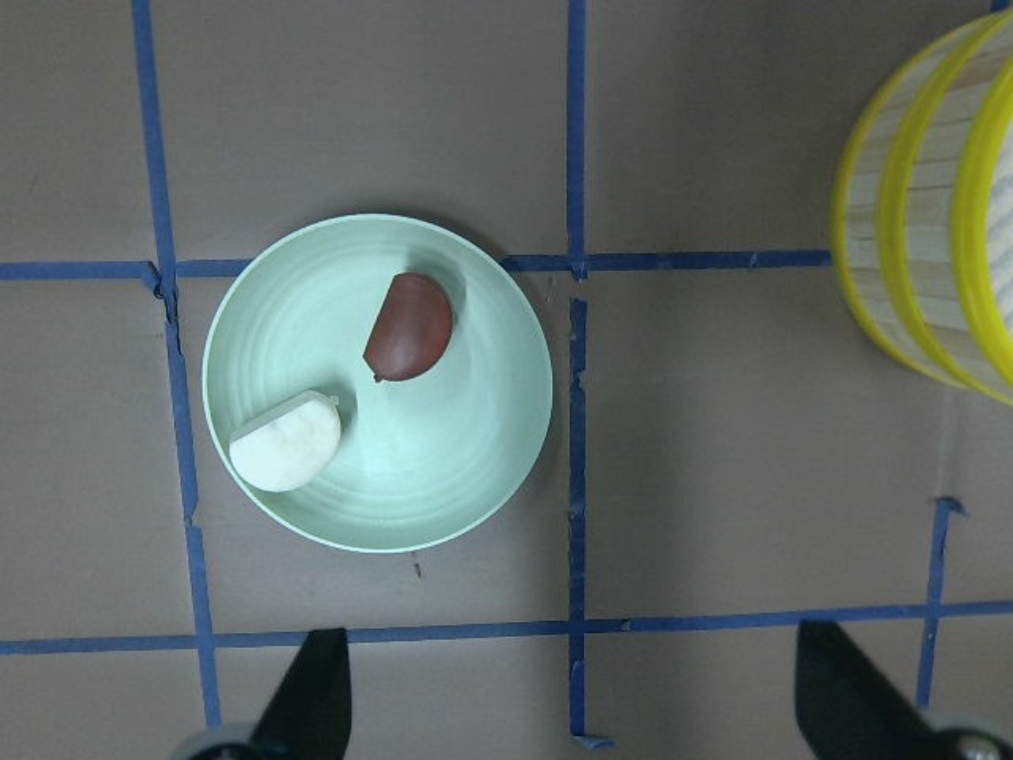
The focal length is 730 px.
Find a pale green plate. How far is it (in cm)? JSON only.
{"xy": [440, 444], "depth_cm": 45.6}
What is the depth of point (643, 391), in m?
0.459
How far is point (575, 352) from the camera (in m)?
0.452
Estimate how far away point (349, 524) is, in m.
0.453
